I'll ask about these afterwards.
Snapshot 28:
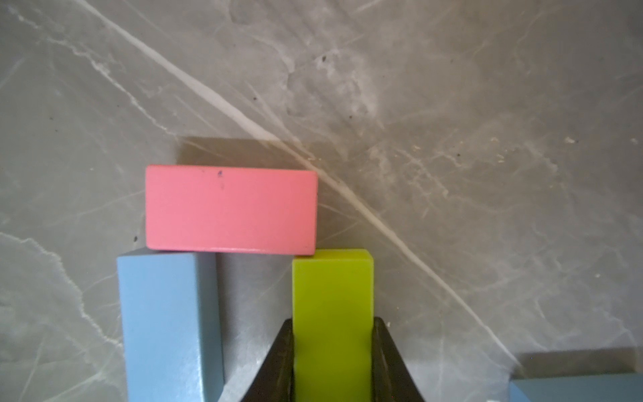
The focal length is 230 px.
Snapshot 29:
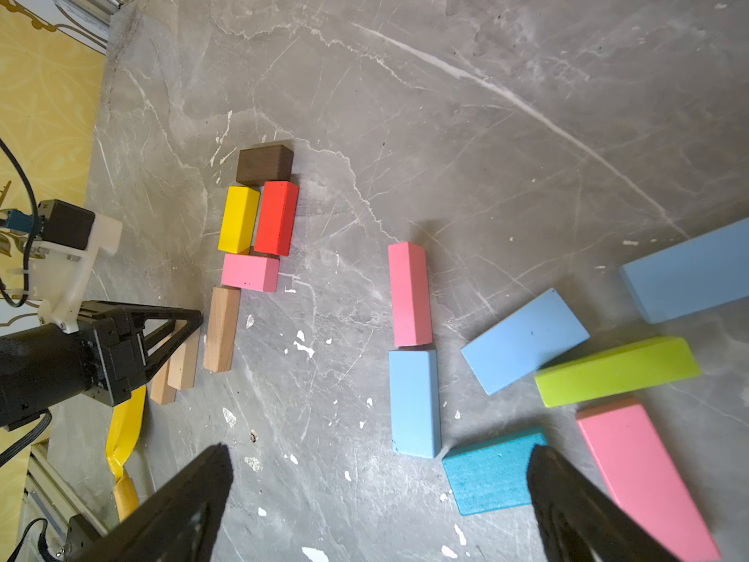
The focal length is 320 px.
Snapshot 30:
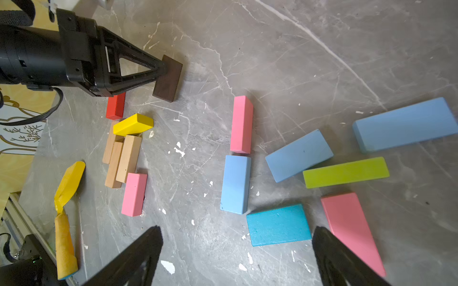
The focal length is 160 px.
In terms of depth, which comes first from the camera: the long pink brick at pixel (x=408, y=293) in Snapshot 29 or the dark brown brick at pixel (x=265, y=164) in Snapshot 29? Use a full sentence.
Comparing the long pink brick at pixel (x=408, y=293) in Snapshot 29 and the dark brown brick at pixel (x=265, y=164) in Snapshot 29, the smaller distance from the camera belongs to the long pink brick.
